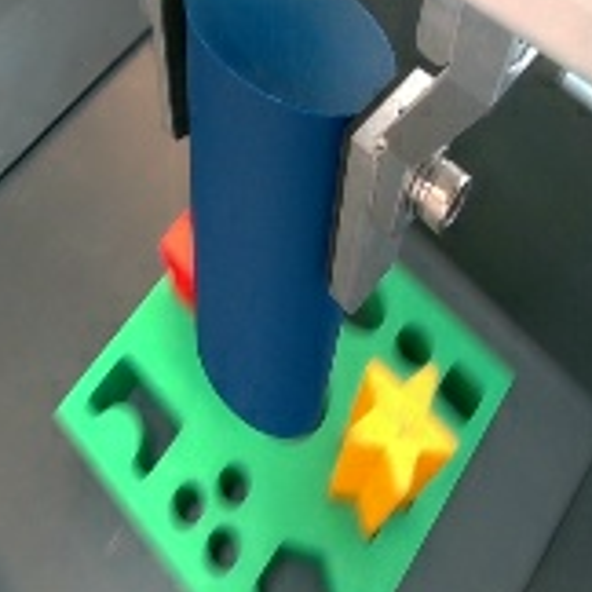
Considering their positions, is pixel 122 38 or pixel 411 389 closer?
pixel 411 389

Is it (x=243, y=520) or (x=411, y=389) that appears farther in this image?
(x=243, y=520)

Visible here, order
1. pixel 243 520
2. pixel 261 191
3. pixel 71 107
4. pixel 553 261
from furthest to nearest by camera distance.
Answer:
pixel 71 107 > pixel 553 261 > pixel 243 520 > pixel 261 191

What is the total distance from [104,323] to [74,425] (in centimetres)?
9.4

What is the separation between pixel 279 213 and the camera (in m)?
0.133

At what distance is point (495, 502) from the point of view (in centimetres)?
43.3

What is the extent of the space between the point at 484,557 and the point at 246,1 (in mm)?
375

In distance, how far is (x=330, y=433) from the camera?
1.292ft

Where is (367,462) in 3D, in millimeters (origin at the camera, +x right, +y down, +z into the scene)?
(38, 68, 314)

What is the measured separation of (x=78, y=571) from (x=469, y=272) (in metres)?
0.353

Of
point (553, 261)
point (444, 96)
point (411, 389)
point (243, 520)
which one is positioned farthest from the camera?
point (553, 261)

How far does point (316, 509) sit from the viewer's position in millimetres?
376

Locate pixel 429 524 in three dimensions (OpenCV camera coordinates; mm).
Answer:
(85, 111, 377)

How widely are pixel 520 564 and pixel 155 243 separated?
34.2 centimetres

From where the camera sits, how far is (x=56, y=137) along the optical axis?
524 millimetres

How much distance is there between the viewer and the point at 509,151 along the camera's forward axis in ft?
1.387

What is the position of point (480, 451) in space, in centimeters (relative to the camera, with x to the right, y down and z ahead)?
(13.9, 8.8, 44.6)

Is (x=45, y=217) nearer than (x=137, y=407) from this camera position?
No

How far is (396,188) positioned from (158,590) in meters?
0.354

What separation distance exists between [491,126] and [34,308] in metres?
0.378

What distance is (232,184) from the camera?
13.3cm

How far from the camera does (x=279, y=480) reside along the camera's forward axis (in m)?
0.381

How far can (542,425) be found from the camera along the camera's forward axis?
0.455 m
